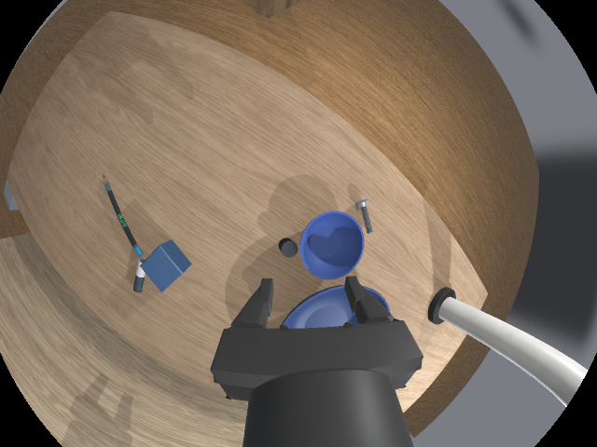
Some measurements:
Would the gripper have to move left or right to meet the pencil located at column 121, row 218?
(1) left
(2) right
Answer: 1
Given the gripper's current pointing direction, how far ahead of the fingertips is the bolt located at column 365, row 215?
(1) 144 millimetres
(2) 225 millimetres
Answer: 1
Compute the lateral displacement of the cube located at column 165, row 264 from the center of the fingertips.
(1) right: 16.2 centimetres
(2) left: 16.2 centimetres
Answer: 2
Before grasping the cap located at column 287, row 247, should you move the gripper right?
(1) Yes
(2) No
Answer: 2
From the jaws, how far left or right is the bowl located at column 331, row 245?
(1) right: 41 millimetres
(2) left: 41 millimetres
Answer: 1
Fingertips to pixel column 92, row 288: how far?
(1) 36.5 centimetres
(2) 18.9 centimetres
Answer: 1
